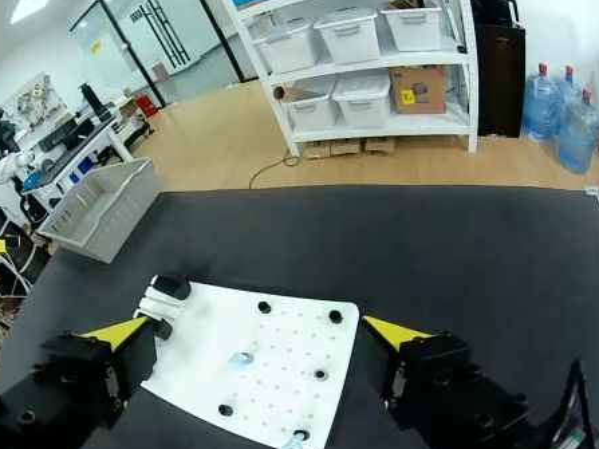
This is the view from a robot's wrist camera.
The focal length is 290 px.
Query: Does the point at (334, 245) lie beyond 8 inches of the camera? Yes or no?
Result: Yes
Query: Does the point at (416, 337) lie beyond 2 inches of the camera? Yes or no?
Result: Yes
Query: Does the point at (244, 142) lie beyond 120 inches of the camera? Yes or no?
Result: No
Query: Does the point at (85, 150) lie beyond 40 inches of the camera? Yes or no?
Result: Yes
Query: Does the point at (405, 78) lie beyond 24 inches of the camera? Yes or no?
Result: Yes
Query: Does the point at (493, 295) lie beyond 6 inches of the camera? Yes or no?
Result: Yes
